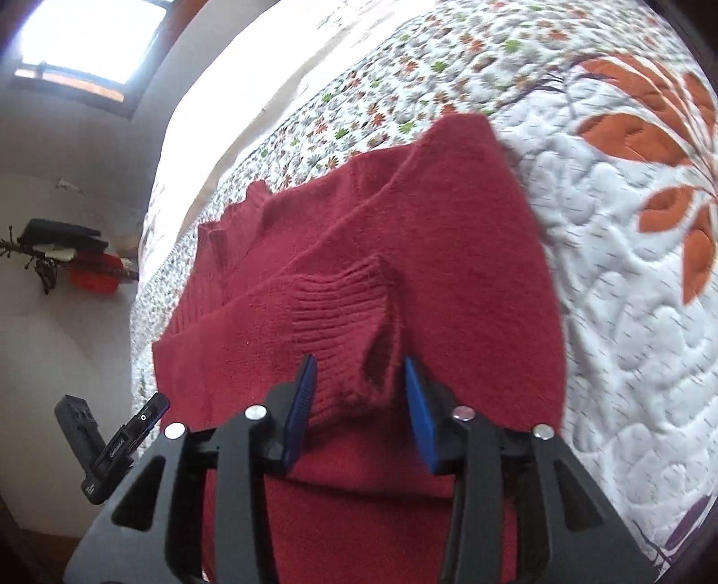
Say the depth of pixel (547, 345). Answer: 82mm
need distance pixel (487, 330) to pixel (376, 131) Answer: 163mm
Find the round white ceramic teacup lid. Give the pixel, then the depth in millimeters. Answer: no round white ceramic teacup lid in this image
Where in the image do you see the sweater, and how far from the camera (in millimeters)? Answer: (471, 270), 105mm
